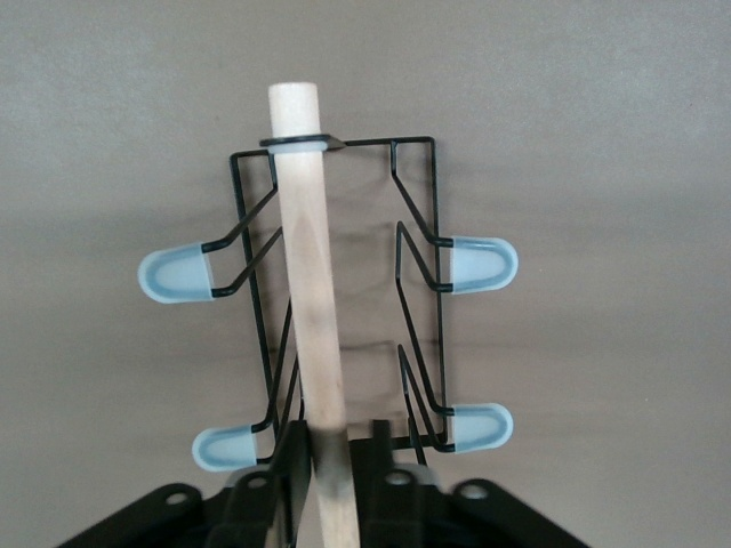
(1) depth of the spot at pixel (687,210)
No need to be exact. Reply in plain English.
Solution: I'd estimate 30 centimetres.
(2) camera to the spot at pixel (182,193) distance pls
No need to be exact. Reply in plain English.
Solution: It's 29 centimetres away.
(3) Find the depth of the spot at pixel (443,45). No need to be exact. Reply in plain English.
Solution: It's about 27 centimetres away.
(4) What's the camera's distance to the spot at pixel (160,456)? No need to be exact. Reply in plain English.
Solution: Roughly 35 centimetres from the viewpoint.
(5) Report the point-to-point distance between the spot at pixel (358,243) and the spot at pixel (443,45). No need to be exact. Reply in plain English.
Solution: That's roughly 14 centimetres.
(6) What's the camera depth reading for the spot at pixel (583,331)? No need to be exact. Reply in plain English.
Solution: Somewhere near 32 centimetres.
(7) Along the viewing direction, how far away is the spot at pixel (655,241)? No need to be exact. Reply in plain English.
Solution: I'd estimate 31 centimetres.
